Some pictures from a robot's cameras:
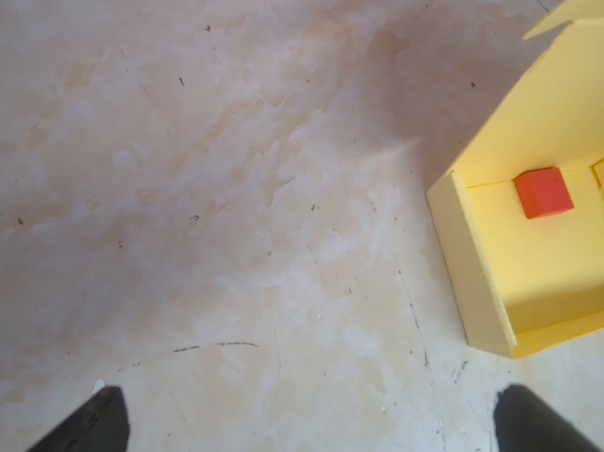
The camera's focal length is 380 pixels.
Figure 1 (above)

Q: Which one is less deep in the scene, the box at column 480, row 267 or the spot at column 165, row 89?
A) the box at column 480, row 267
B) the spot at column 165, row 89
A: A
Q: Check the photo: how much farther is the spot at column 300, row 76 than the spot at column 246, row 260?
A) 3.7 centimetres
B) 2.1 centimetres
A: A
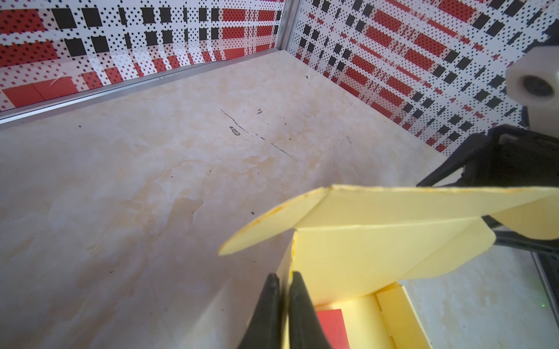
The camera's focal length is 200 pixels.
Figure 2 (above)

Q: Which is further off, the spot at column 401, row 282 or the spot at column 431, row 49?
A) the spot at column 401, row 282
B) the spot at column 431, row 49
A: B
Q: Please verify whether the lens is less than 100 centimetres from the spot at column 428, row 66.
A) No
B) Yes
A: B
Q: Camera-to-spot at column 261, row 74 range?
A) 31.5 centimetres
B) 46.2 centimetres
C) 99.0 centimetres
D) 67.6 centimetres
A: B
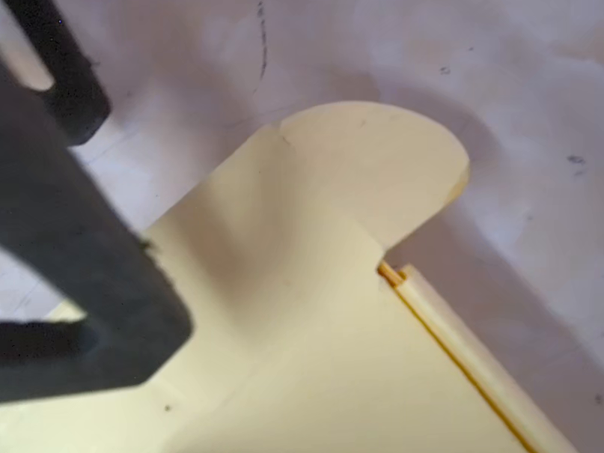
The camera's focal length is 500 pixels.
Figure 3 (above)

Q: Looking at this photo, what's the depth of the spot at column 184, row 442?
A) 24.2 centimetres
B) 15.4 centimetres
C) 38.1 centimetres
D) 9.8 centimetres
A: D
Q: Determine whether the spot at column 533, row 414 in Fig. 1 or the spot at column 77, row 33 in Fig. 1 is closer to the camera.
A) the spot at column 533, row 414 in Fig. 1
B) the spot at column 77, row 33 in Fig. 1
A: A
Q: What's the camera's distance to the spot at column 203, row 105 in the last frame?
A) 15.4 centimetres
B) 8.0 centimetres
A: A
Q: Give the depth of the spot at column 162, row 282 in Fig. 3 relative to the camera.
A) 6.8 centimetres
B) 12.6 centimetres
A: A
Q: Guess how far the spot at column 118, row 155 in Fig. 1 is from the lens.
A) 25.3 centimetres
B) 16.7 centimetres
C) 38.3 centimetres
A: A
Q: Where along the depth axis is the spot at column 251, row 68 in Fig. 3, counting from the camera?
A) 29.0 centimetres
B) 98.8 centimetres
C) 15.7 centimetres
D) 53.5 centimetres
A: C
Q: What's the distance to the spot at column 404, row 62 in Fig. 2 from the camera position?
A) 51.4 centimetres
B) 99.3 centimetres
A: A
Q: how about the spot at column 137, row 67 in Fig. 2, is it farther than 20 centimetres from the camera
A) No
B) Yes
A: B
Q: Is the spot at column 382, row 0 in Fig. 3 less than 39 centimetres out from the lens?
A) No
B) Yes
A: B
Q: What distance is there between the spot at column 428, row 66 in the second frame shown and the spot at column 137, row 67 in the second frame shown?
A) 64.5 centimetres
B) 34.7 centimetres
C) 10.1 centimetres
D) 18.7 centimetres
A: A
